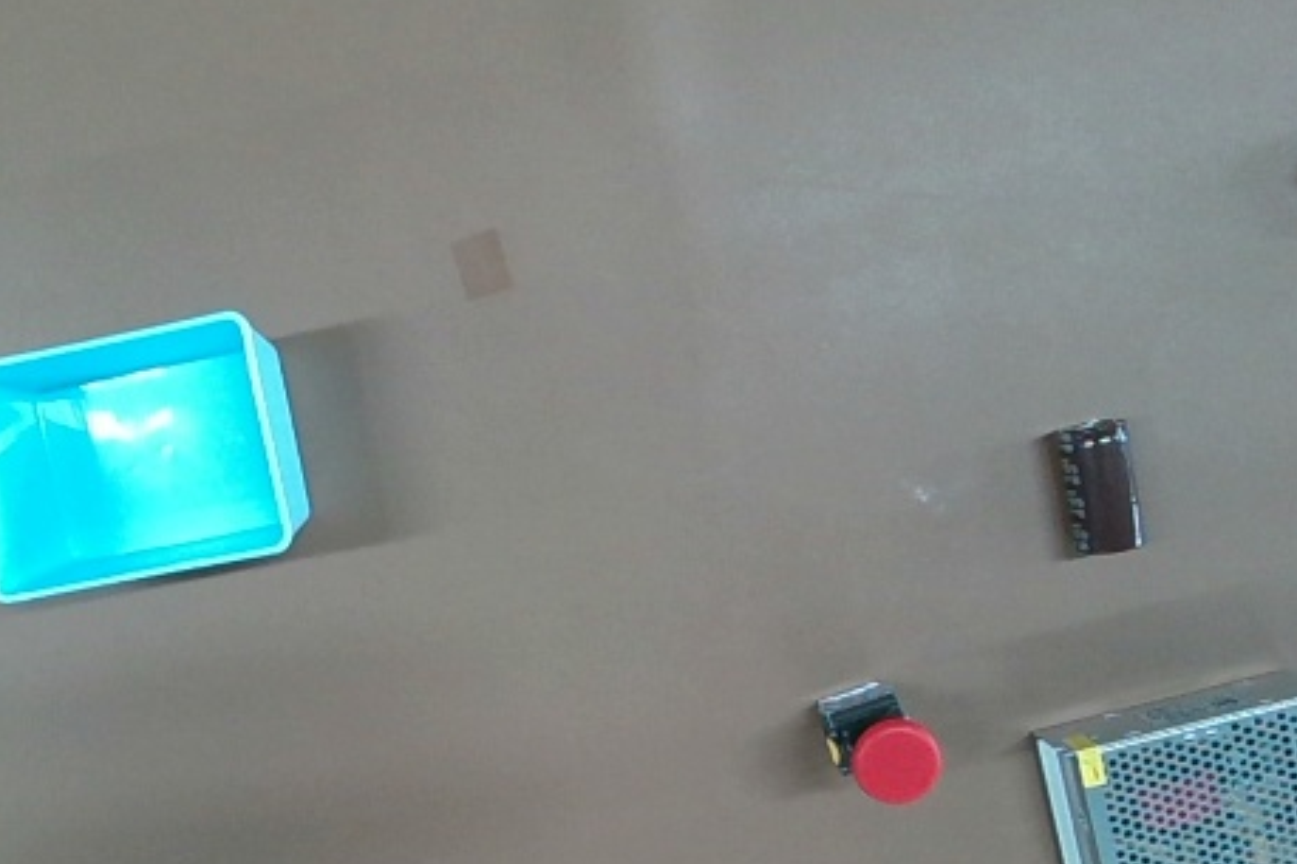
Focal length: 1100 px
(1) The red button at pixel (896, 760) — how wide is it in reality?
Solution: 0.039m
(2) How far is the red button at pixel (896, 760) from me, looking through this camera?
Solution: 0.481m
